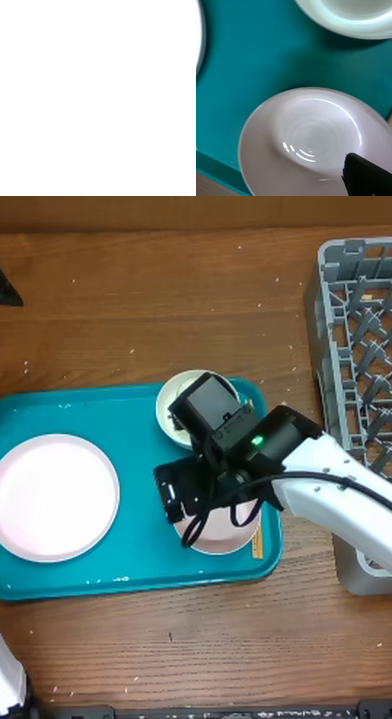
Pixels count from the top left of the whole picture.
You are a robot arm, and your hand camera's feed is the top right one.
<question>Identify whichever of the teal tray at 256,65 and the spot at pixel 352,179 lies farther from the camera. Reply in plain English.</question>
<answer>Depth comparison of the teal tray at 256,65 and the spot at pixel 352,179: the farther is the teal tray at 256,65.</answer>
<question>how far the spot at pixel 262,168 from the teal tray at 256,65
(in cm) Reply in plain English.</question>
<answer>The spot at pixel 262,168 and the teal tray at 256,65 sit about 10.0 cm from each other.</answer>
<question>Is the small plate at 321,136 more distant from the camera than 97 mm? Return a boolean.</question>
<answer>True</answer>
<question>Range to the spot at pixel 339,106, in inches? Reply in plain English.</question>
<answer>The distance from the camera to the spot at pixel 339,106 is 6.6 in.</answer>
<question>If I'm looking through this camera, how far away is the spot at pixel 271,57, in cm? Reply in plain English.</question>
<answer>The spot at pixel 271,57 lies at roughly 17.1 cm from the camera.</answer>
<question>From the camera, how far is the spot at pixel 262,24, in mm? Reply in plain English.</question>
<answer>The estimated depth of the spot at pixel 262,24 from the camera is 167 mm.</answer>
